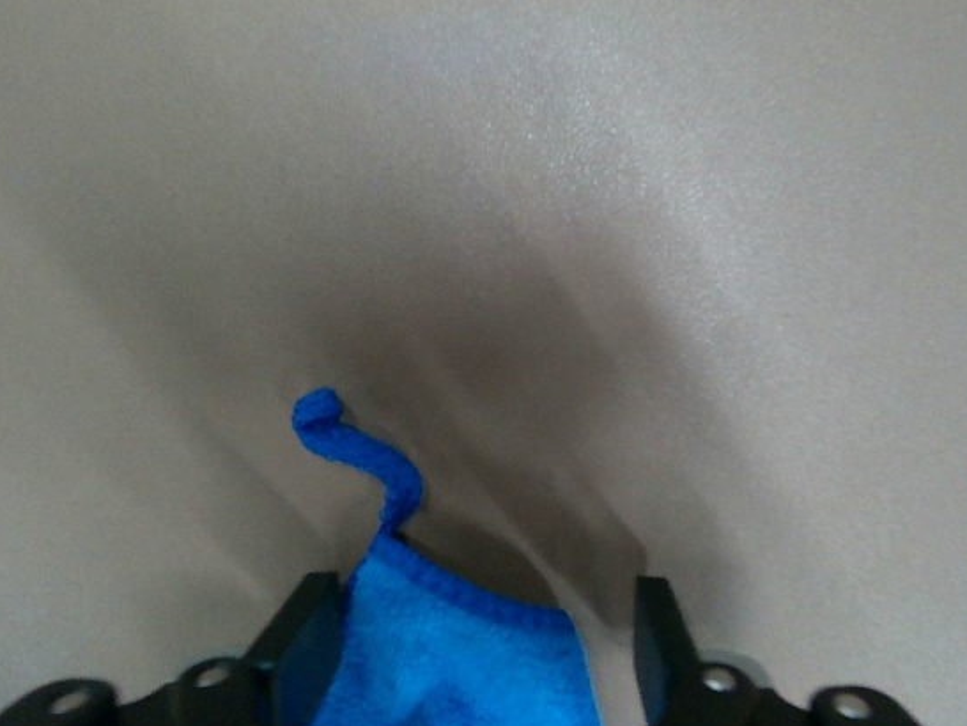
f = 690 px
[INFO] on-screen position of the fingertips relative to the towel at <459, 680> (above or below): above
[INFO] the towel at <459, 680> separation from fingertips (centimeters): 2.1
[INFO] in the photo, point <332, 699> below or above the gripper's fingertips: below
